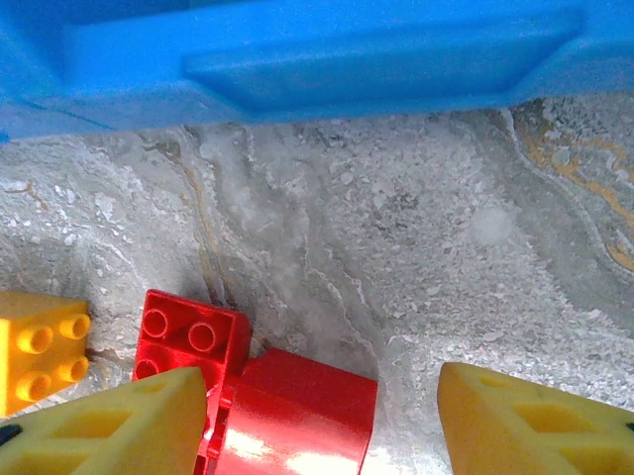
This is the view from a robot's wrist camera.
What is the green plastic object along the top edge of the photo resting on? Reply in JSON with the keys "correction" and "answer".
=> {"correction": "The plastic object along the top edge is blue, not green.", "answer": "a grey stone-patterned surface"}
What direction, left or right, puts the gripper in line with the studded red brick at (x=188, y=341)?
=> left
how far do the fingers have to go forward to get to the studded red brick at (x=188, y=341)
Measure in centimetres. Leave out the unit.
=> 2.8
Move the jaws to point at the smooth red brick at (x=297, y=416): how far each way in centimetres? Leave out the unit. Positive means right and up.
=> (-0.6, -1.3)
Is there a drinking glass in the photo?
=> No, there is no drinking glass in the photo.
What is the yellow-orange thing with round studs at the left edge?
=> A toy building brick
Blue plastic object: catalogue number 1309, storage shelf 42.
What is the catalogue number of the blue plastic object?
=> The catalogue number of the blue plastic object is 1309.
